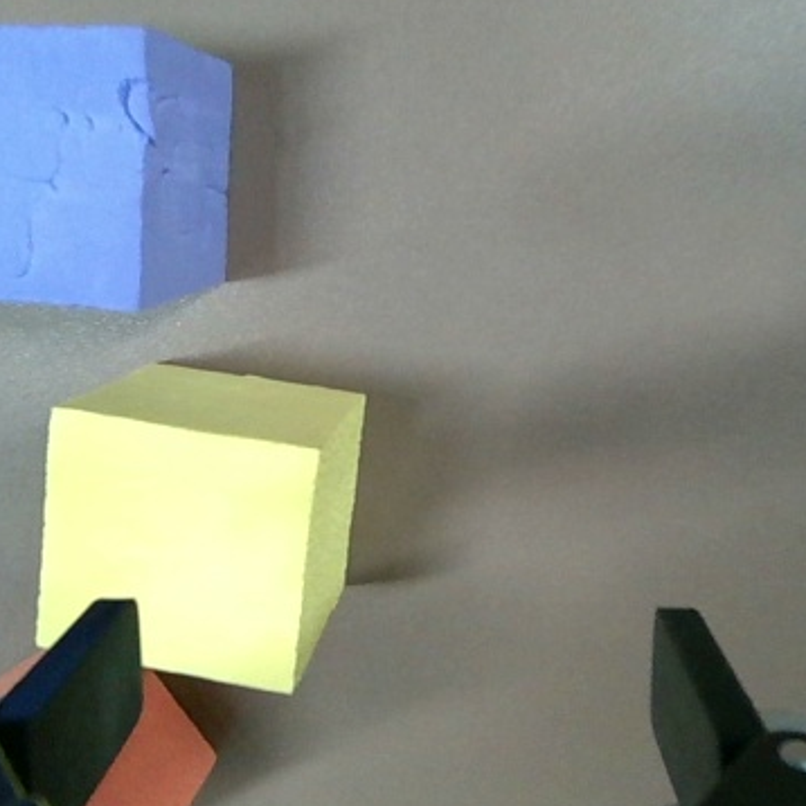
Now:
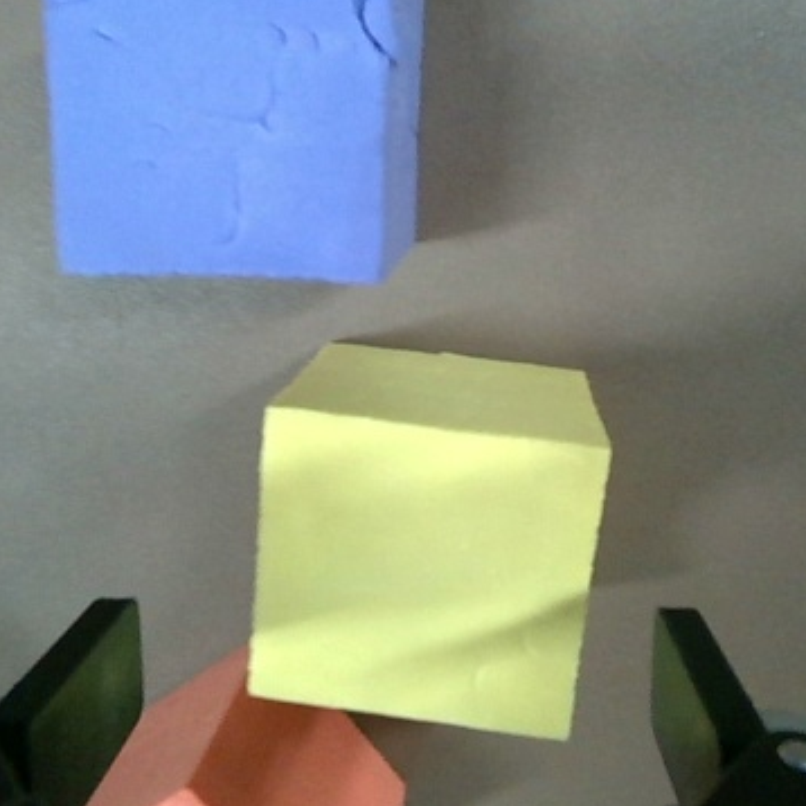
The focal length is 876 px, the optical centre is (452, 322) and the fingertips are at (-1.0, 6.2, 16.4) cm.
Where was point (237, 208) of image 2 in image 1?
[30, 249]
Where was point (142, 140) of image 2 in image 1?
out of view
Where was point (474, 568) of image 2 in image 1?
[218, 545]
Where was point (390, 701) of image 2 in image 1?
[156, 657]
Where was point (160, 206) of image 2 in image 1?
out of view
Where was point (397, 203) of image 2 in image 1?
[170, 248]
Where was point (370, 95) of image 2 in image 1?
[132, 165]
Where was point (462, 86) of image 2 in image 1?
[267, 153]
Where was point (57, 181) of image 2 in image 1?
out of view
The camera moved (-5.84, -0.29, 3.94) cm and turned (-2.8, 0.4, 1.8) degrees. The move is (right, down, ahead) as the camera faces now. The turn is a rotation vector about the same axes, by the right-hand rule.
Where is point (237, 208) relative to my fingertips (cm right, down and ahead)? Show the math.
Match in image 1: (30, 249)
Lens distortion: small
Corrected for the turn = (30, 249) rotated by (2.8, -0.4, -1.8) degrees = (18, 219)
Disparity in x = 18 - 237 = -219 px
Pixels from centre = 18 - 452 = -434 px
Depth = (focal length · move right - pixels from centre · move ahead) / disparity = (876 · (-5.84) - (-434) · 3.94) / (-219) = (-5115.84 - (-1709.96)) / (-219) = -3405.88 / (-219) = 15.6 cm
Right of the camera = (x - centre x) · depth / focal length = (237 - 452) · 15.6 / 876 = -3.8 cm
Down from the camera = (y - centre y) · depth / focal length = (208 - 322) · 15.6 / 876 = -2.0 cm
Offset = (right, down, depth) - fingertips = (-3.8, -2.0, 15.6) - (-1.0, 6.2, 16.4) = (-2.8, -8.2, -0.8) cm
Is that point where the fingertips would close? no
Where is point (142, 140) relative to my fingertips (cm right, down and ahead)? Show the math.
Match in image 1: out of view, so can't triangulate
Estimated depth ≈ 15.2 cm
Right of the camera = (x - centre x) · depth / focal length = (142 - 452) · 15.2 / 876 = -5.4 cm
Down from the camera = (y - centre y) · depth / focal length = (140 - 322) · 15.2 / 876 = -3.2 cm
Offset = (right, down, depth) - fingertips = (-5.4, -3.2, 15.2) - (-1.0, 6.2, 16.4) = (-4.4, -9.4, -1.2) cm
Is that point where the fingertips would close? no
